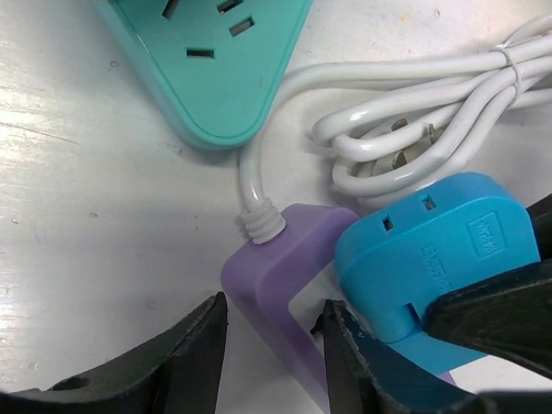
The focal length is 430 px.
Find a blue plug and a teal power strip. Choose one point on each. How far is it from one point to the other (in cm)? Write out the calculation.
Blue plug: pixel (458, 233), depth: about 12.4 cm
Teal power strip: pixel (203, 63), depth: about 12.0 cm
Offset across the image: about 8.7 cm
Depth offset = 12.4 - 12.0 = 0.4 cm
Distance = sqrt(offset across the image^2 + depth offset^2) = sqrt(8.7^2 + 0.4^2) = 8.7 cm
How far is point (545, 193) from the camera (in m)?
0.255
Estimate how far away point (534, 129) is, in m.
0.243
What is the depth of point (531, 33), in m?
0.216
